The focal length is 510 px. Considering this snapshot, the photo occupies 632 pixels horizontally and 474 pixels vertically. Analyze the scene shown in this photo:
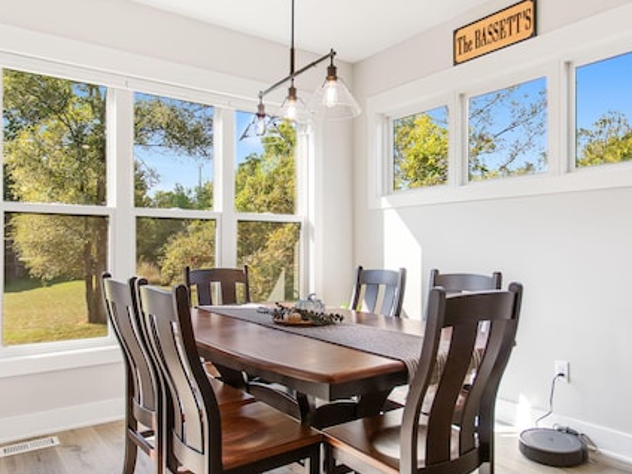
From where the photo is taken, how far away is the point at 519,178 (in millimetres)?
3142

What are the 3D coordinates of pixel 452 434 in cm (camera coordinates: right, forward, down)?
(46, 169, 66)

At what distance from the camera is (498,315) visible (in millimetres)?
1491

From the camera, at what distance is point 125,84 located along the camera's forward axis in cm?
333

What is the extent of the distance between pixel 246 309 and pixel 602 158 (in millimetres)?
2126

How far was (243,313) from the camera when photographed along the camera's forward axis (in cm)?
258

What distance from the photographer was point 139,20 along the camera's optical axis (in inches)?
133

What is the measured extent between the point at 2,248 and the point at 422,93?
2929 millimetres

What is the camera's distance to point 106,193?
3328 millimetres

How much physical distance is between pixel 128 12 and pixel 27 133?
3.30 ft

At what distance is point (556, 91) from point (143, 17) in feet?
8.61

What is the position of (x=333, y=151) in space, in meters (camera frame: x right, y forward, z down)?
(0.14, 4.30, -0.71)

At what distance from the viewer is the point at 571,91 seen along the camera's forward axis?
9.85ft

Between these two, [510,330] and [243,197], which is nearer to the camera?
[510,330]

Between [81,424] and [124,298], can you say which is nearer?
[124,298]

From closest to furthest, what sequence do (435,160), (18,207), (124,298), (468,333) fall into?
(468,333) → (124,298) → (18,207) → (435,160)

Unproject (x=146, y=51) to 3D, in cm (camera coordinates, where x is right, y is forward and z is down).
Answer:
(-111, 339, -121)

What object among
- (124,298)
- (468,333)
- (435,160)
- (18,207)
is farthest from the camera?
(435,160)

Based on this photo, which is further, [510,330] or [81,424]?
[81,424]

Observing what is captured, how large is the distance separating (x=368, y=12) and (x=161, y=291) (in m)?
2.71

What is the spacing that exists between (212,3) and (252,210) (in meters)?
1.46

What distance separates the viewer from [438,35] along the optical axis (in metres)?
3.66

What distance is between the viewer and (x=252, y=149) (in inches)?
158
